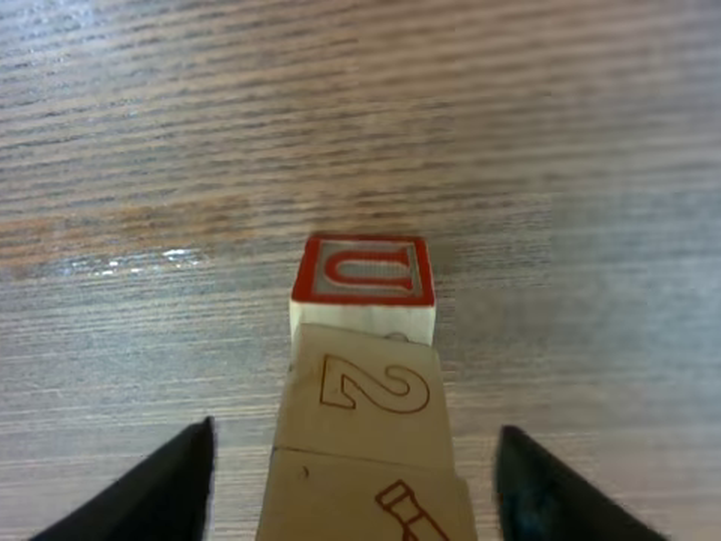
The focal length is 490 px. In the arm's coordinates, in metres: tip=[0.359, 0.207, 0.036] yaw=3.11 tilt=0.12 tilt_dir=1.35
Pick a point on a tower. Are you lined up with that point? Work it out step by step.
Tower: at (359, 386)
Going straight down, the gripper lands at: (358, 308)
Gap right in the picture ≈ 0.002 m
Gap up in the picture ≈ 0.014 m, ignoring height (the point only appears below the landing spot because of the viewpoint)
Picture right, in the arm's axes = (cos(yaw), sin(yaw)) = (cos(3.11), sin(3.11)) = (-1.000, 0.032)
Picture up, in the arm's axes = (-sin(yaw), cos(yaw)) = (-0.032, -1.000)
Move = gap right × picture right + gap up × picture up = 0.002 × (-1.000, 0.032) + 0.014 × (-0.032, -1.000) = (-0.002, -0.014) m
New position = tip + move = (0.359, 0.207) + (-0.002, -0.014) = (0.357, 0.193) m
Distance to move = √((-0.002)² + (-0.014)²) = 0.014 m
Lined up (within 0.02 m)? 0.014 < 0.02, so yes
